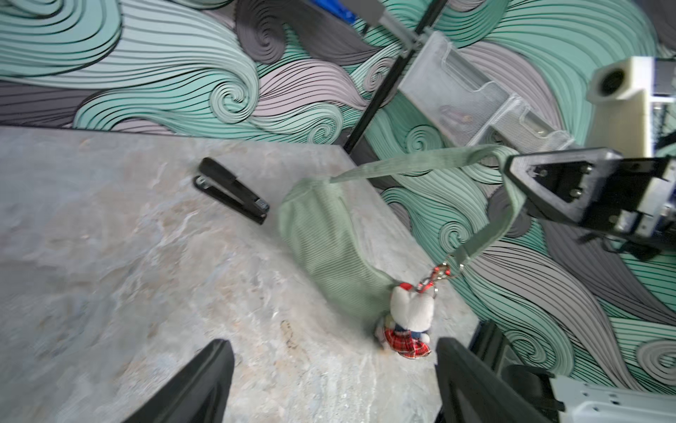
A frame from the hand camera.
**Question:** Between the red plaid skirt and the black stapler, which has the larger pixel column number, counting from the image's left edge: the black stapler or the red plaid skirt?
**Answer:** the red plaid skirt

**Question:** When swapping the red plaid skirt and the black stapler, which object travels toward the left of the frame: the black stapler or the red plaid skirt?
**Answer:** the red plaid skirt

